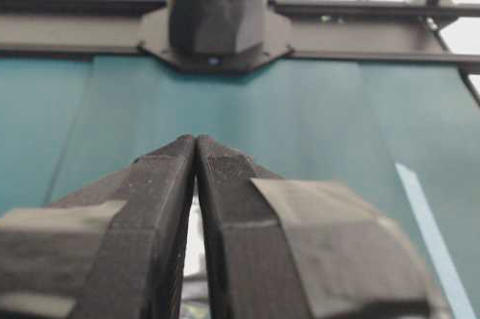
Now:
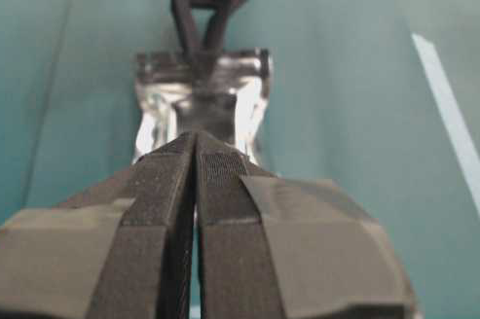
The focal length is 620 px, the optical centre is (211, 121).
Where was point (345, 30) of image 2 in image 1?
[333, 156]
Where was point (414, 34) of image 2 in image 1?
[397, 163]
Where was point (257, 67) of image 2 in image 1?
hidden
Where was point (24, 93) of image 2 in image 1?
[27, 194]
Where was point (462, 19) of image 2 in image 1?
[442, 153]
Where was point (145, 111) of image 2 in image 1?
hidden
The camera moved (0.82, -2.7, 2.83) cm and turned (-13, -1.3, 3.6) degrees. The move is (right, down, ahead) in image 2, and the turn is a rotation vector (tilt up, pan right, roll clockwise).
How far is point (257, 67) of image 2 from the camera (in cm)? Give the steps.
Match in image 1: hidden, so can't triangulate
Depth by eye ≈ 48.3 cm
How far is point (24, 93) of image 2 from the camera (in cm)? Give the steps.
Match in image 1: (27, 194)
Lens distortion: small
With the camera's turn undone = (27, 194) rotated by (13, 1.3, -3.6) degrees = (43, 64)
Shift in y = 64 − 93 = -29 px
Pixels from centre = 64 − 121 = -57 px
Depth = (focal length × move down − pixels from centre × move ahead) ÷ shift = (620 × (-2.7) − (-57) × 2.83) ÷ (-29) = (-1674 − (-161.31)) ÷ (-29) = -1512.69 ÷ (-29) = 52.2 cm
